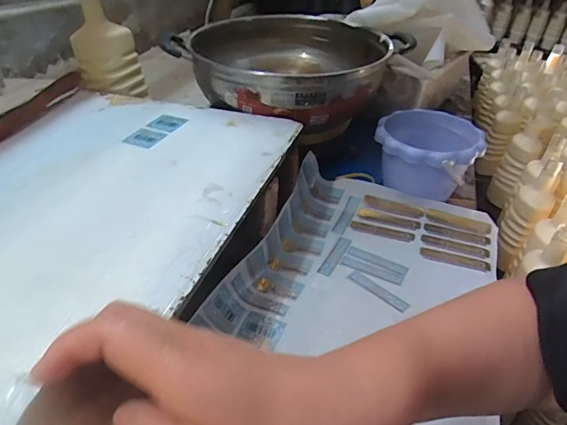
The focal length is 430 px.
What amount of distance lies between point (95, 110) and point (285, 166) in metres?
0.310

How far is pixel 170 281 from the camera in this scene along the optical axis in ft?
1.241

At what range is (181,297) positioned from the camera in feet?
1.203

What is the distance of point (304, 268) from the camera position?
576 mm

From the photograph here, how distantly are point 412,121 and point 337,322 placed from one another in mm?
369

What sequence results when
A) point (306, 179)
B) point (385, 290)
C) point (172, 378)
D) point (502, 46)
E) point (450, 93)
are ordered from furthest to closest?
1. point (502, 46)
2. point (450, 93)
3. point (306, 179)
4. point (385, 290)
5. point (172, 378)

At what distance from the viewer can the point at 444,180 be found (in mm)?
637

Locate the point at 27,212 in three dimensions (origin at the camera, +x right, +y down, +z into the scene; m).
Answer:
(-0.277, 0.000, 0.470)

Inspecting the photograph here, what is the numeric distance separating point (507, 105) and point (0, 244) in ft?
4.200

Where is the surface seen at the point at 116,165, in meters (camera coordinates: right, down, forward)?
(-0.207, -0.058, 0.540)

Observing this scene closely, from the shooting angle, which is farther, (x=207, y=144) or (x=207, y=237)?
(x=207, y=144)

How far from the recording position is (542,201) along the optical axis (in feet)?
2.786

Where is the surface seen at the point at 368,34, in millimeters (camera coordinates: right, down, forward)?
(150, -312, 764)

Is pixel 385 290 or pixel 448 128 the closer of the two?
pixel 385 290

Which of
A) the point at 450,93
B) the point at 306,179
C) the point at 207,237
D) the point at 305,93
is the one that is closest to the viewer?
the point at 207,237

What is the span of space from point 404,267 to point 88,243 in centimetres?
38.6

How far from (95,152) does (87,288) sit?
247 millimetres

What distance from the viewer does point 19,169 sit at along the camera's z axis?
527mm

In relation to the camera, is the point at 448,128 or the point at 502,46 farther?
the point at 502,46

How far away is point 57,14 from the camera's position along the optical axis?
3.064 ft

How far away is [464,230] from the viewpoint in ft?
2.127

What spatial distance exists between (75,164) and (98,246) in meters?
0.170

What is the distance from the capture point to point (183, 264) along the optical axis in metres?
0.395
